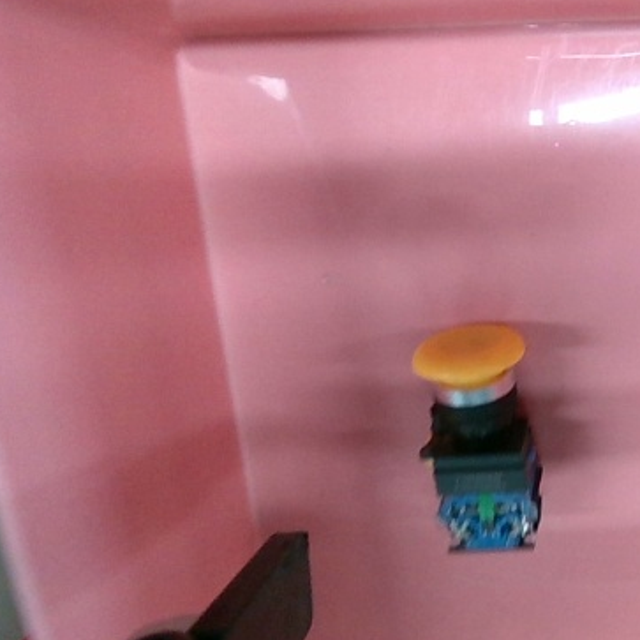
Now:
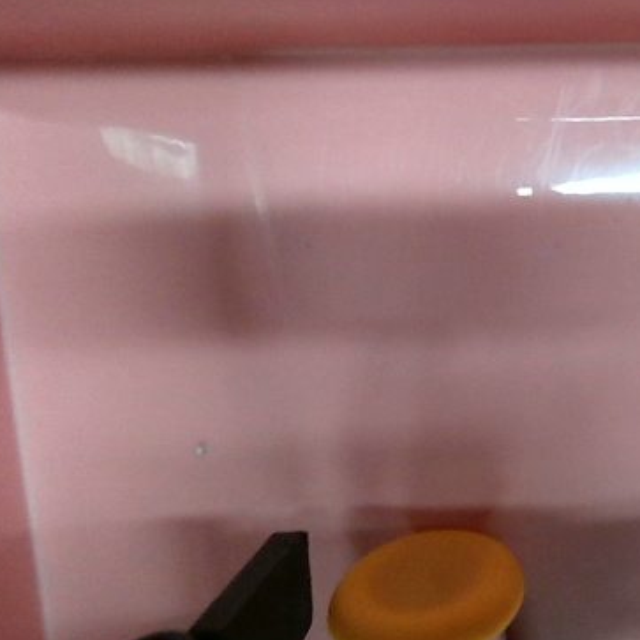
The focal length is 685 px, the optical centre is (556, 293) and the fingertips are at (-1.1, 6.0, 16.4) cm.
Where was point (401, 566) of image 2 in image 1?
[452, 339]
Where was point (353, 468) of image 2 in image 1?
[421, 294]
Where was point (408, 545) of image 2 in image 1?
[456, 337]
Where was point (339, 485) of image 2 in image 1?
[413, 306]
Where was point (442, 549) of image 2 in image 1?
[477, 331]
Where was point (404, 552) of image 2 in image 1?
[454, 333]
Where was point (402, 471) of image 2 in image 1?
[451, 296]
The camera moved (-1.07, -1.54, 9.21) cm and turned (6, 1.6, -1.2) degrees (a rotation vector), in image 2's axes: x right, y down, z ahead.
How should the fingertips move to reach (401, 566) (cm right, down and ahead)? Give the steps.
In image 1: (452, 339)
Lens distortion: small
Corrected for the turn = (452, 339) rotated by (-6, -1.6, 1.2) degrees = (429, 410)
Parallax in y = 410 − 566 = -156 px
Pixels from centre = 410 − 293 = 117 px
Depth = (focal length × move down − pixels from centre × move ahead) ÷ parallax = (685 × (-1.54) − 117 × 9.21) ÷ (-156) = (-1054.9 − 1077.57) ÷ (-156) = -2132.47 ÷ (-156) = 13.7 cm
Right of the camera = (x − centre x) × depth ÷ focal length = (401 − 556) × 13.7 ÷ 685 = -3.1 cm
Down from the camera = (y − centre y) × depth ÷ focal length = (566 − 293) × 13.7 ÷ 685 = 5.5 cm
Offset = (right, down, depth) − fingertips = (-3.1, 5.5, 13.7) − (-1.1, 6.0, 16.4) = (-2.0, -0.5, -2.7) cm
Between the fingers? maybe
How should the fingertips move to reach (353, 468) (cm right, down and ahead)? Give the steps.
In image 1: (421, 294)
Lens distortion: small
Corrected for the turn = (421, 294) rotated by (-6, -1.6, 1.2) degrees = (399, 363)
Parallax in y = 363 − 468 = -105 px
Pixels from centre = 363 − 293 = 70 px
Depth = (focal length × move down − pixels from centre × move ahead) ÷ parallax = (685 × (-1.54) − 70 × 9.21) ÷ (-105) = (-1054.9 − 644.7) ÷ (-105) = -1699.6 ÷ (-105) = 16.2 cm
Right of the camera = (x − centre x) × depth ÷ focal length = (353 − 556) × 16.2 ÷ 685 = -4.8 cm
Down from the camera = (y − centre y) × depth ÷ focal length = (468 − 293) × 16.2 ÷ 685 = 4.1 cm
Offset = (right, down, depth) − fingertips = (-4.8, 4.1, 16.2) − (-1.1, 6.0, 16.4) = (-3.7, -1.9, -0.2) cm
Between the fingers? no
